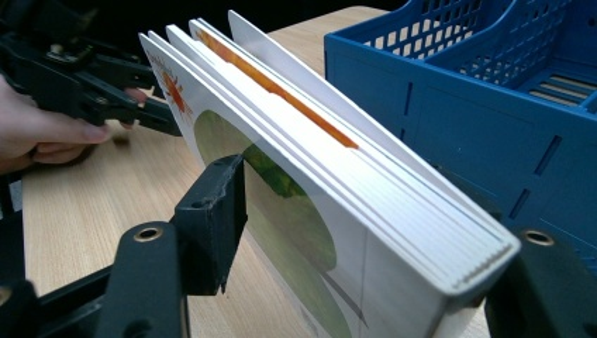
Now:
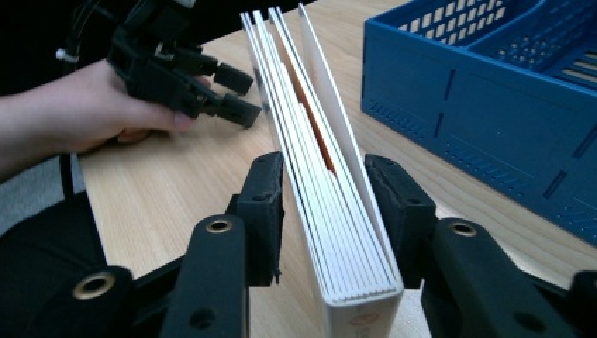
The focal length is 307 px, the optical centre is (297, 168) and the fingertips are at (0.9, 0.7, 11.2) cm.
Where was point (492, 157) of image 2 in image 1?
[455, 174]
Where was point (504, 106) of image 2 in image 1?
[463, 120]
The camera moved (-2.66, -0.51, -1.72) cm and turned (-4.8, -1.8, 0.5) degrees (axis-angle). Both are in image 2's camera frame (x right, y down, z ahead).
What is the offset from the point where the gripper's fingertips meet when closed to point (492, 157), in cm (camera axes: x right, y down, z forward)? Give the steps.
Same point in image 1: (455, 174)
Lens distortion: small
With the camera's turn undone = (455, 174) rotated by (4.8, 1.8, -0.5) degrees = (468, 147)
Parallax in x = 468 - 492 = -24 px
Pixels from centre = 468 - 297 = 171 px
Depth = (focal length · move right - pixels from centre · move ahead) / parallax = (307 · (-2.66) - 171 · (-1.72)) / (-24) = (-816.62 - (-294.12)) / (-24) = -522.5 / (-24) = 21.8 cm
Right of the camera = (x - centre x) · depth / focal length = (492 - 297) · 21.8 / 307 = 13.8 cm
Down from the camera = (y - centre y) · depth / focal length = (157 - 168) · 21.8 / 307 = -0.8 cm
Offset = (right, down, depth) - fingertips = (13.8, -0.8, 21.8) - (0.9, 0.7, 11.2) = (12.9, -1.5, 10.6) cm
Would the fingertips close on that exact spot? no
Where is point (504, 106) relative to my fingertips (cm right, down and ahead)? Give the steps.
Same point in image 1: (463, 120)
Lens distortion: small
With the camera's turn undone = (463, 120) rotated by (4.8, 1.8, -0.5) degrees = (478, 91)
Parallax in x = 478 - 504 = -26 px
Pixels from centre = 478 - 297 = 181 px
Depth = (focal length · move right - pixels from centre · move ahead) / parallax = (307 · (-2.66) - 181 · (-1.72)) / (-26) = (-816.62 - (-311.32)) / (-26) = -505.3 / (-26) = 19.4 cm
Right of the camera ≈ 13.2 cm
Down from the camera ≈ -4.0 cm
Offset = (right, down, depth) - fingertips = (13.2, -4.0, 19.4) - (0.9, 0.7, 11.2) = (12.3, -4.7, 8.2) cm
Would the fingertips close on that exact spot? no
